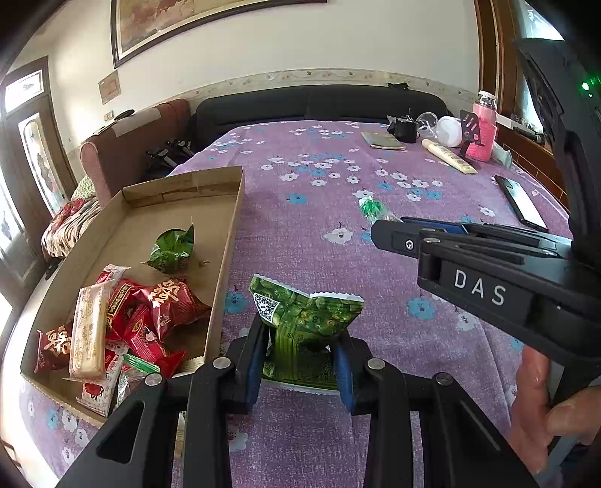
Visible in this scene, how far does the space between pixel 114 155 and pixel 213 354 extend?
4.377 feet

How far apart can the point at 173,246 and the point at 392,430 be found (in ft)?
0.64

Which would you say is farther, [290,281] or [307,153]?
[307,153]

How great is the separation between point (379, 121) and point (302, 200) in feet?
4.38

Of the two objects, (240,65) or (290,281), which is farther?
(240,65)

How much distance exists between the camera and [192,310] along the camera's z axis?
0.484 feet

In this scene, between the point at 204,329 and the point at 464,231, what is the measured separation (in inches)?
7.25

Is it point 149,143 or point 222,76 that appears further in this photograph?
point 222,76

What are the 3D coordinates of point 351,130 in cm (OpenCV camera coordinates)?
(14.3, -34.2, 53.2)

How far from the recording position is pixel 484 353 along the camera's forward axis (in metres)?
0.12

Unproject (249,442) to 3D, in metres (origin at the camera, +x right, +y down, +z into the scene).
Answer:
(-0.027, 0.105, 0.099)

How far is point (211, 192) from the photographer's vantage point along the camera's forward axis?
0.29 m

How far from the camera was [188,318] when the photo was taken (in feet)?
0.47

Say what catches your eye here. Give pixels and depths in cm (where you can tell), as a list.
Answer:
- green pea snack packet (308,319): 9.5 cm
- cream bar (88,330)
- phone (520,203)
- cardboard box (225,240)

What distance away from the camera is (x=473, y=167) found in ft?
1.20

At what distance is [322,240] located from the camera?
224 millimetres

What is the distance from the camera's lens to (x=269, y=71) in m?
1.26

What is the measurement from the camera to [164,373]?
0.370ft
